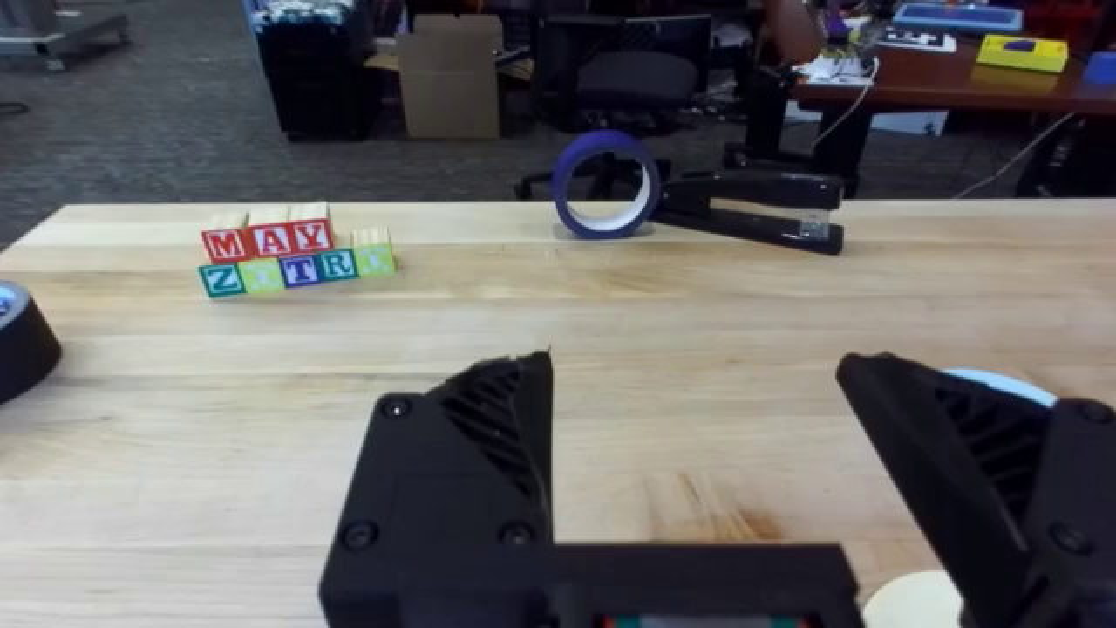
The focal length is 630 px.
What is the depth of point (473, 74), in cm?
306.7
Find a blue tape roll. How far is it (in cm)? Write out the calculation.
Position in the image: (618, 225)
Edge pixels: (551, 184), (660, 184)
Span in pixels = 660 - 551 = 109 px
Physical span ≈ 9.8 cm
Distance from the camera = focal length · physical span / span in pixels = 630 · 9.8 / 109 = 56.6 cm
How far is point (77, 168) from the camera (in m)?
3.040
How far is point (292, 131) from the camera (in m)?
3.278
